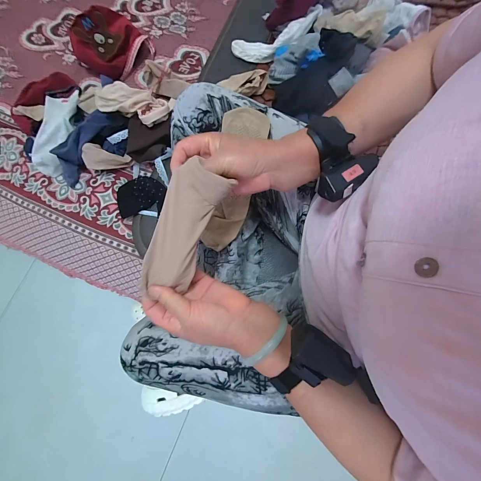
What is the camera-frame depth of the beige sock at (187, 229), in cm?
30.1
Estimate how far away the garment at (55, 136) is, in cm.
54.5
